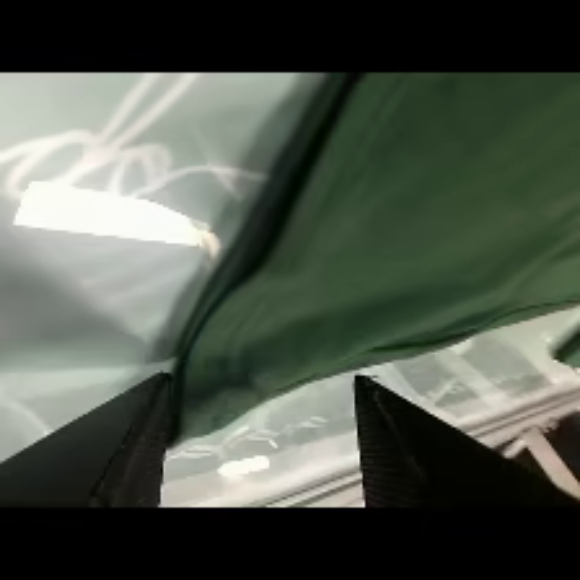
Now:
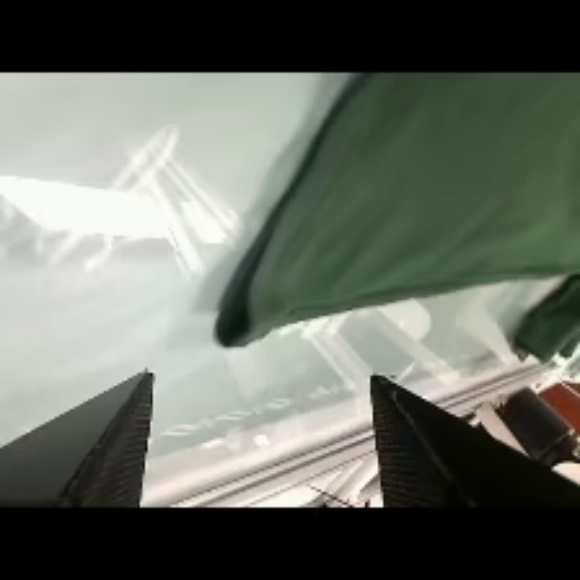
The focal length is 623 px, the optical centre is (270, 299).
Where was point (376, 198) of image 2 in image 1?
[453, 169]
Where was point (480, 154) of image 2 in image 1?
[578, 123]
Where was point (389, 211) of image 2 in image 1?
[466, 188]
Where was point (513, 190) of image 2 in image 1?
out of view
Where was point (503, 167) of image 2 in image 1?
out of view
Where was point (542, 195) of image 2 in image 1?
out of view
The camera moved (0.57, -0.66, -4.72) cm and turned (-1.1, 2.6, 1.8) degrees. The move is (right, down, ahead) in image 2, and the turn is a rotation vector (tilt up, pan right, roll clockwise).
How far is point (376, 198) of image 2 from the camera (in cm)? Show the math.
In image 1: (453, 169)
Lens distortion: small
Without the rotation = (453, 169) rotated by (1.1, -2.6, -1.8) degrees = (419, 153)
Shift in y = 153 − 198 = -45 px
Pixels from centre = 153 − 299 = -146 px
Depth = (focal length × move down − pixels from centre × move ahead) / shift = (623 × (-0.66) − (-146) × (-4.72)) / (-45) = (-411.18 − 689.12) / (-45) = -1100.3 / (-45) = 24.5 cm
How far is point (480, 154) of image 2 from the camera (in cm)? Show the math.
In image 1: (578, 123)
Lens distortion: small
Without the rotation = (578, 123) rotated by (1.1, -2.6, -1.8) degrees = (539, 105)
Shift in x = 539 − 480 = 59 px
Pixels from centre = 539 − 270 = 269 px
Depth = (focal length × move right − pixels from centre × move ahead) / shift = (623 × 0.57 − 269 × (-4.72)) / 59 = (355.11 − (-1269.68)) / 59 = 1624.79 / 59 = 27.5 cm
